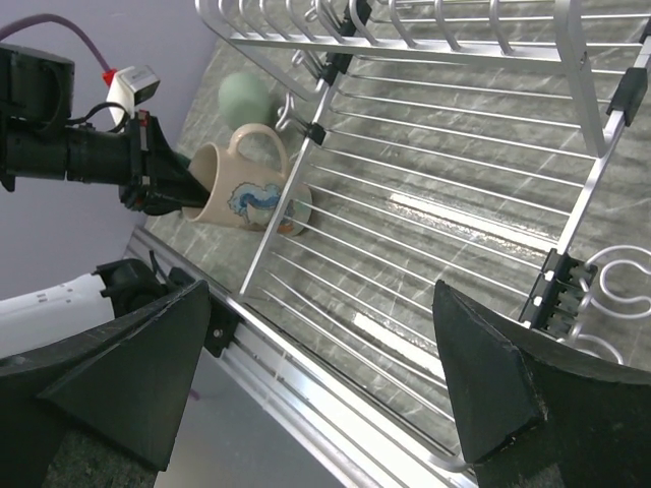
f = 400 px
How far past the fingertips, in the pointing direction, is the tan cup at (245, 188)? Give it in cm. 25.0cm
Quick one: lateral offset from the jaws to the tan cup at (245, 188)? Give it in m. left by 0.095m
